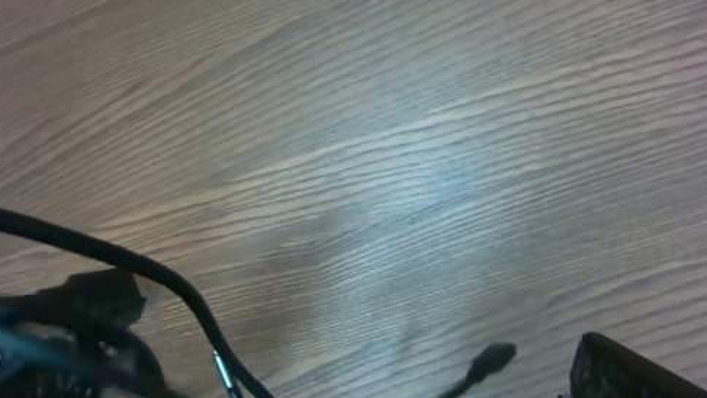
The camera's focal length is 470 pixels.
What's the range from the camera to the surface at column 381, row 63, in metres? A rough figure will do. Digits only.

0.40

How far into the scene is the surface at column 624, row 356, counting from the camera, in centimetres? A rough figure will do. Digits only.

8

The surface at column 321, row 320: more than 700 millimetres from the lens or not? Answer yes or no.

no

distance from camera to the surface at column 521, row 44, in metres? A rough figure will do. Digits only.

0.38

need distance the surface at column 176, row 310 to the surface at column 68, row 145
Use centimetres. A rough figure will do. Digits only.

19

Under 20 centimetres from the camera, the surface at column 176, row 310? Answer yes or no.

no

